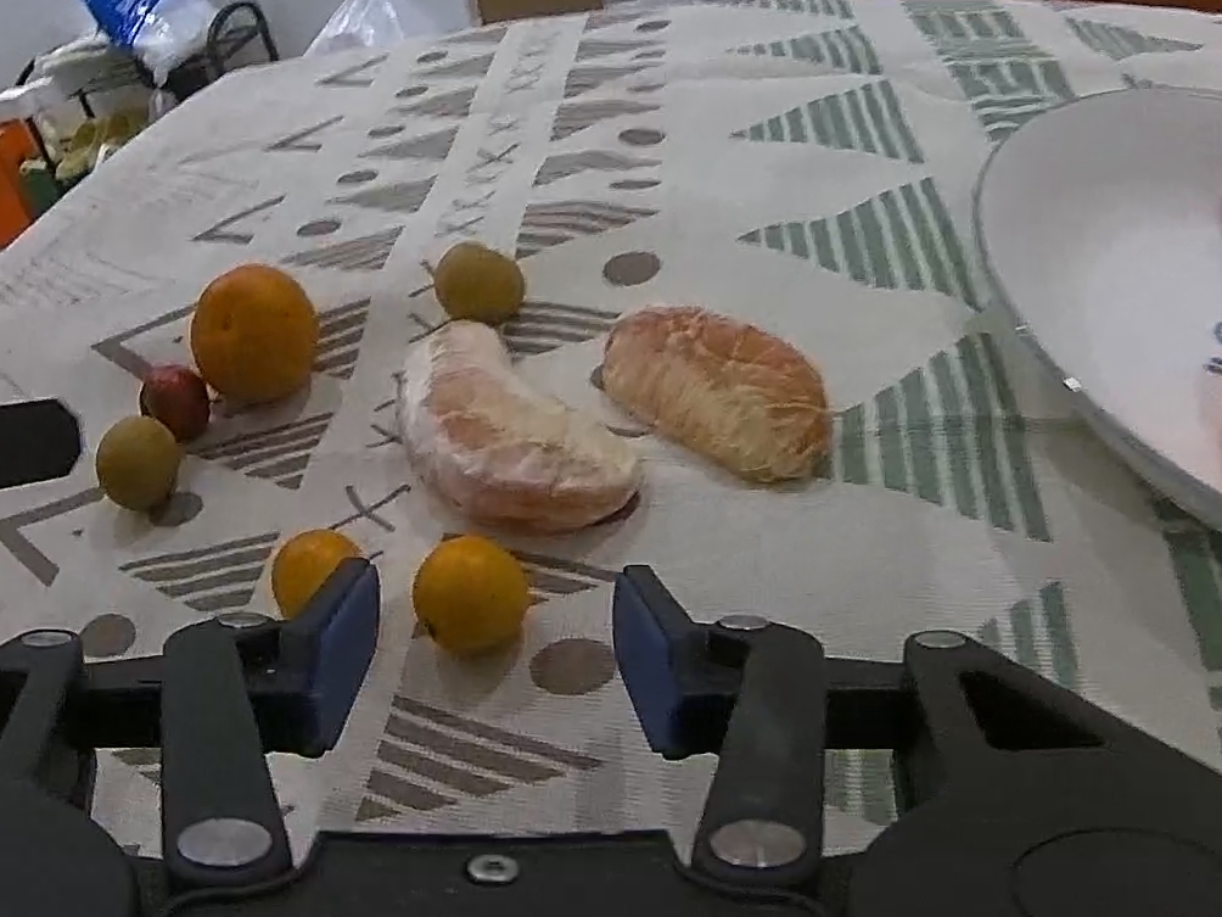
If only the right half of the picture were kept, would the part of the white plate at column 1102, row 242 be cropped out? no
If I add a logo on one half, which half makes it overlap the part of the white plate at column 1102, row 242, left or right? right
